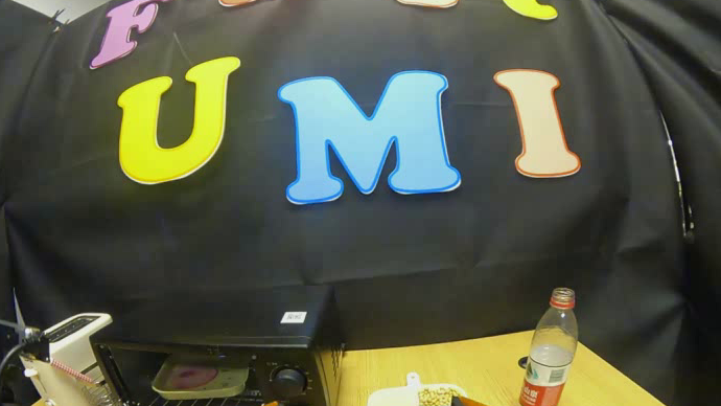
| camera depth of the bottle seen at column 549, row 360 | 319 mm |
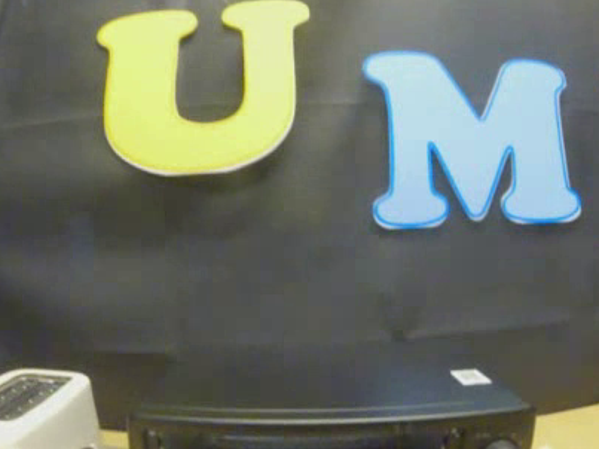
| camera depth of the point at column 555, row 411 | 675 mm |
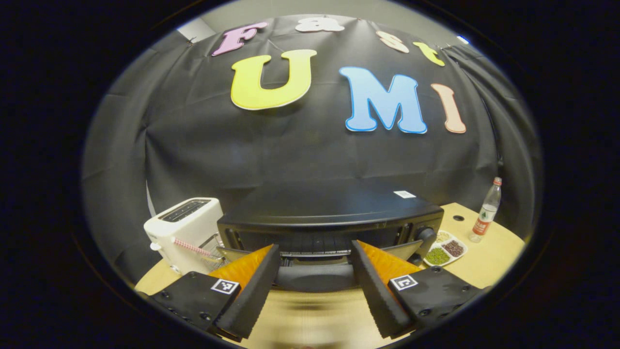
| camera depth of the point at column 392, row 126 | 480 mm |
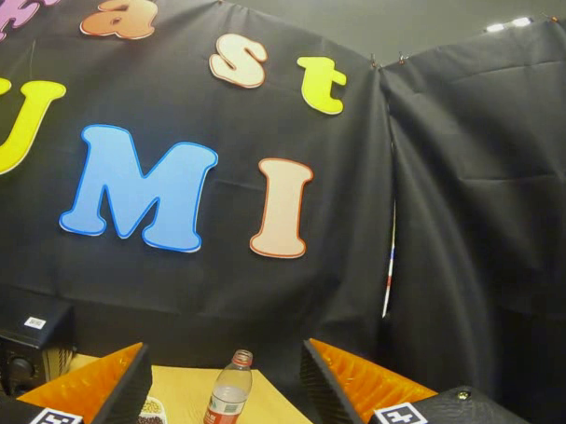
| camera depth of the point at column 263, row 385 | 630 mm |
